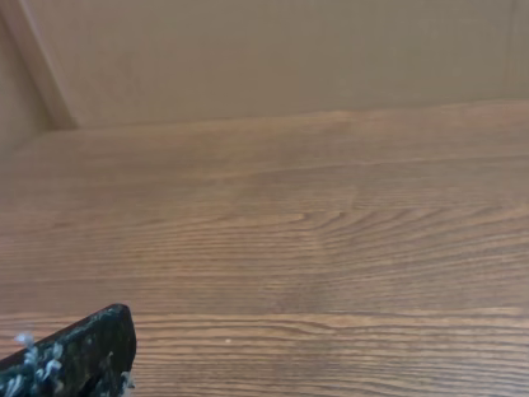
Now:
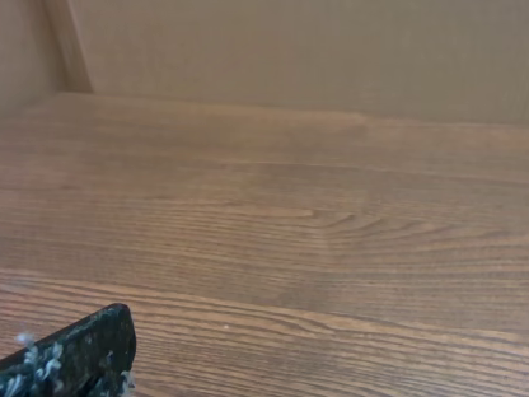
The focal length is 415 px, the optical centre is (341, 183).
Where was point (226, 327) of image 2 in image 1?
[228, 341]
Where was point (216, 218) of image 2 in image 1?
[209, 234]
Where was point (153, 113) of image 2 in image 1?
[138, 140]
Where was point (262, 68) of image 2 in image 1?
[239, 79]
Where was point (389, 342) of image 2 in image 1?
[391, 333]
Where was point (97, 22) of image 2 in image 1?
[70, 58]
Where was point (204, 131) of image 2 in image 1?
[189, 151]
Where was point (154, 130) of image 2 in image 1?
[140, 156]
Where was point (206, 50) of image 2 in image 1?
[181, 70]
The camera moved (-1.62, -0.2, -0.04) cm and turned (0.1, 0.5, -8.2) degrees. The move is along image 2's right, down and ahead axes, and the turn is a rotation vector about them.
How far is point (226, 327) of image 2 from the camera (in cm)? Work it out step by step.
In image 1: (228, 341)
Lens distortion: small
Without the rotation = (228, 341) rotated by (-0.1, -0.5, 8.2) degrees = (203, 324)
Shift in x = 203 - 226 = -23 px
Pixels from centre = 203 - 341 = -138 px
Depth = (focal length * move right - pixels from centre * move ahead) / shift = (415 * (-1.62) - (-138) * (-0.04)) / (-23) = (-672.3 - 5.52) / (-23) = -677.82 / (-23) = 29.5 cm
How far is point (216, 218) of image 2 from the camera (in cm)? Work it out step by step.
In image 1: (209, 234)
Lens distortion: small
Without the rotation = (209, 234) rotated by (-0.1, -0.5, 8.2) degrees = (199, 215)
Shift in x = 199 - 216 = -17 px
Pixels from centre = 199 - 341 = -142 px
Depth = (focal length * move right - pixels from centre * move ahead) / shift = (415 * (-1.62) - (-142) * (-0.04)) / (-17) = (-672.3 - 5.68) / (-17) = -677.98 / (-17) = 39.9 cm
